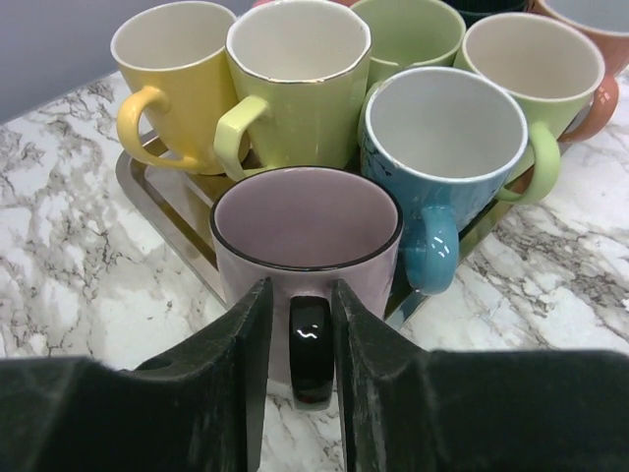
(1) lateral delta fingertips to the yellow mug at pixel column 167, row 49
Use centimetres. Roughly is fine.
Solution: left by 10 cm
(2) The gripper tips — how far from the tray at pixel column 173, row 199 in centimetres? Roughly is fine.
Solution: 19 cm
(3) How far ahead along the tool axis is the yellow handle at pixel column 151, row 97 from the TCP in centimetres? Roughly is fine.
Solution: 13 cm
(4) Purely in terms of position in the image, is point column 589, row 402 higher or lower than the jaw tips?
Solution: lower
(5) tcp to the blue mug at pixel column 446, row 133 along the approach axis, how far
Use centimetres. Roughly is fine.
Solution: 11 cm
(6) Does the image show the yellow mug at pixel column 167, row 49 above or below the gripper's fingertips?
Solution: above
